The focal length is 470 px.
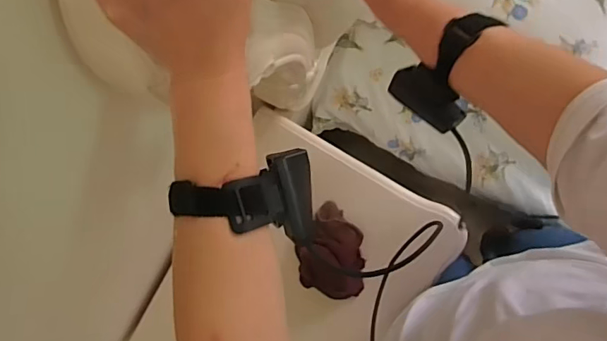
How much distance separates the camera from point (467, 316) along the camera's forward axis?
46.4 centimetres

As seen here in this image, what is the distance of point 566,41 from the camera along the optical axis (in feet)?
2.510

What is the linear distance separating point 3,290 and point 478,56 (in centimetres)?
70.2

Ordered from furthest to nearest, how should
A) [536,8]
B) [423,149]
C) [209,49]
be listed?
1. [423,149]
2. [536,8]
3. [209,49]

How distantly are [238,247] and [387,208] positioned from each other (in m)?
0.527

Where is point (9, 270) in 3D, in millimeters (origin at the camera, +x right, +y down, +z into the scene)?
(-425, 144, 685)

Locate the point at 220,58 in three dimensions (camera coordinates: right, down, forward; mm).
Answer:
(-55, -75, 314)

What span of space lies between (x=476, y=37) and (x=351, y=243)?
19.18 inches

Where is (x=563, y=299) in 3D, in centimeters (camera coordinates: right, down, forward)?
(23.5, 11.6, 42.8)

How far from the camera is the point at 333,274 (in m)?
0.775

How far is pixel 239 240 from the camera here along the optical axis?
0.318 meters

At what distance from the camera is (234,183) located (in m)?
0.319

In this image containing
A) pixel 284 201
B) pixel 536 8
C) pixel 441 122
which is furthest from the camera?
pixel 536 8

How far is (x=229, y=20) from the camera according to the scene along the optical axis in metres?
0.308

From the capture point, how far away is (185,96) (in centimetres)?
31.9

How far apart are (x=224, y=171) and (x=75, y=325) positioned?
0.650 meters

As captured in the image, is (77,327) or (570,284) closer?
(570,284)

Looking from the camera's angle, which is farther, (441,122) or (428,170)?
(428,170)

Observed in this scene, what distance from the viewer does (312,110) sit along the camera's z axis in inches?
37.96

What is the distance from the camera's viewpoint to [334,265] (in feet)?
2.539

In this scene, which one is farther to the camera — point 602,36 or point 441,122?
point 602,36

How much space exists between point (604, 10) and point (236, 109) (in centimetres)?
72.9

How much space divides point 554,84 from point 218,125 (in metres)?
0.238
